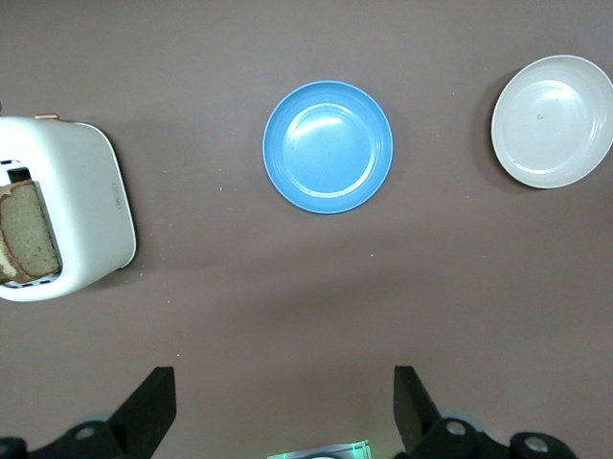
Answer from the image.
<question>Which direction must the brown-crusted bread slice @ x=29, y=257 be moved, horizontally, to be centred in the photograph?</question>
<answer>right</answer>
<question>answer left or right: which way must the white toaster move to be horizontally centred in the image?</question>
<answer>right</answer>
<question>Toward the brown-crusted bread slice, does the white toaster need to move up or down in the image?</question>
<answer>down</answer>
